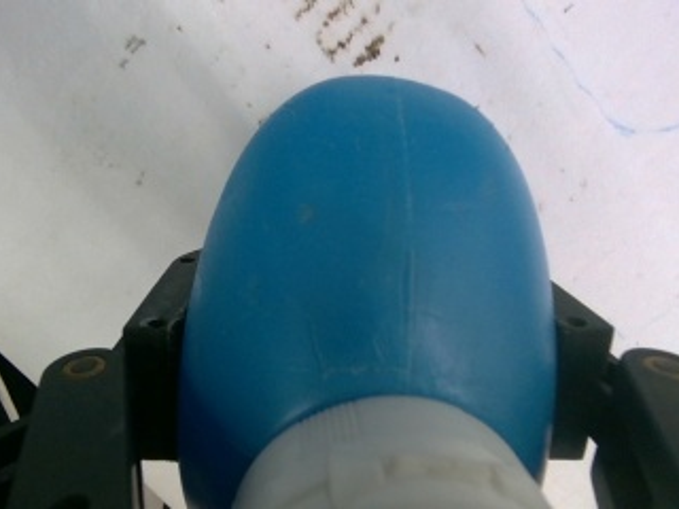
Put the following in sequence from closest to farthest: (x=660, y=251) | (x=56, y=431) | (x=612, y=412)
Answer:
(x=56, y=431), (x=612, y=412), (x=660, y=251)

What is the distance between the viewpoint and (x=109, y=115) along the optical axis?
0.201m

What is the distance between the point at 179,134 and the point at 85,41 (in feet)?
0.184

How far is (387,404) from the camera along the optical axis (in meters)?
0.061

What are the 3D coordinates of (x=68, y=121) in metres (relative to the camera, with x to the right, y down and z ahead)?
(-0.124, -0.061, 0.201)

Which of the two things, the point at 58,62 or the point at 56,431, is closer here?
the point at 56,431

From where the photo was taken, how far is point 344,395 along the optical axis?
6.3cm

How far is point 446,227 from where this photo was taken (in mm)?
74

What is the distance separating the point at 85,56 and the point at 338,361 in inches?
7.87

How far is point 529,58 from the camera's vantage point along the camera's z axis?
8.13 inches

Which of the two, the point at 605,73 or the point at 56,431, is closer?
the point at 56,431

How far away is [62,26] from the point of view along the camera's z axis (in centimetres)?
19.1

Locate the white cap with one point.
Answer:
[391,467]

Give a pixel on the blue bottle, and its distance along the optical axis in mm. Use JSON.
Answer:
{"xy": [376, 287], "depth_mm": 69}

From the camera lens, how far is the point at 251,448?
0.210 feet

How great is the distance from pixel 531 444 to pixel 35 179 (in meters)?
0.229

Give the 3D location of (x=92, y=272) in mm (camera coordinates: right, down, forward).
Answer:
(-123, 9, 219)

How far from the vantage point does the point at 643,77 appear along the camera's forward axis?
0.211m
